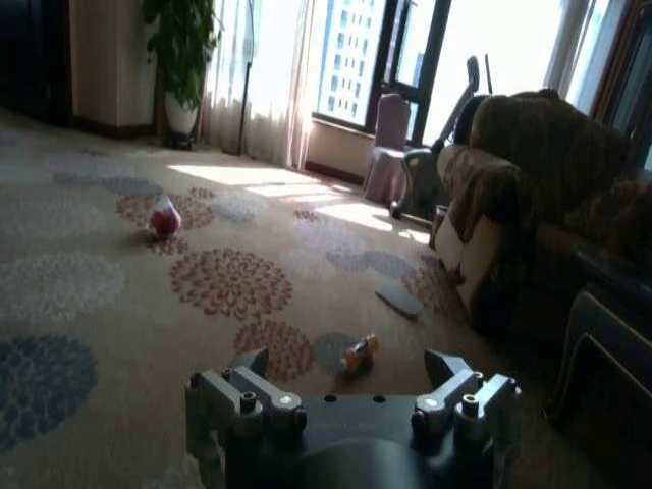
<question>How far apart are pixel (x=522, y=181) and the orange-yellow bottle seen at (x=359, y=352) in real space, point to point? Roughly is fine.</question>
<answer>Around 96 cm.</answer>
<question>Give me the range from the camera to the orange-yellow bottle seen at (x=359, y=352). Roughly is fine.</question>
<answer>Roughly 124 cm.</answer>
<question>What is the distance between the camera and pixel (x=522, y=181)? Roughly is fine.</question>
<answer>About 150 cm from the camera.</answer>
<question>Tell me which of pixel (x=283, y=237) and pixel (x=612, y=72) sits nearer to the lens.</question>
<answer>Pixel (x=283, y=237), it seems.</answer>
<question>Calculate the distance from pixel (x=283, y=237) to pixel (x=612, y=72). Roughly is fine.</question>
<answer>Around 378 cm, point to point.</answer>
<question>Which is nearer to us in this shot, pixel (x=36, y=143) or pixel (x=415, y=373)?</question>
<answer>Pixel (x=415, y=373) is the nearer one.</answer>
<question>Tell me the distance from the camera to pixel (x=324, y=119). Roughly is fine.</question>
<answer>Estimated at 405 cm.</answer>
<question>Using depth, how far is pixel (x=220, y=93) from pixel (x=36, y=143)? Roughly is fine.</question>
<answer>Looks like 185 cm.</answer>
